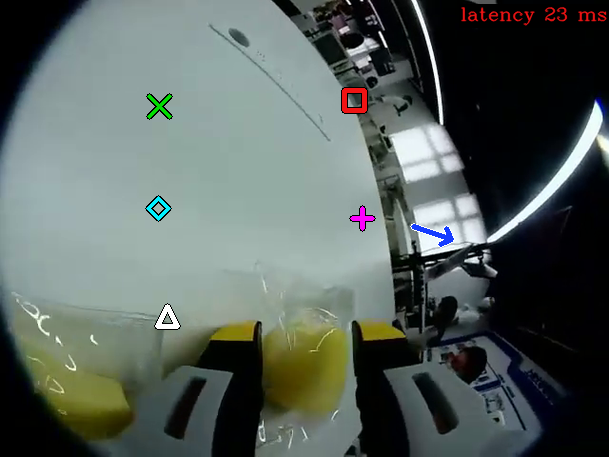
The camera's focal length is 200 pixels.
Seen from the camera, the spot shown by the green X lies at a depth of 8 centimeters.
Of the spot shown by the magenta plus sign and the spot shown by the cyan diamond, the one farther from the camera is the spot shown by the magenta plus sign.
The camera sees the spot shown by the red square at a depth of 247 centimeters.
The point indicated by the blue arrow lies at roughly 366 centimeters from the camera.
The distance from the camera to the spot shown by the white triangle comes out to 8 centimeters.
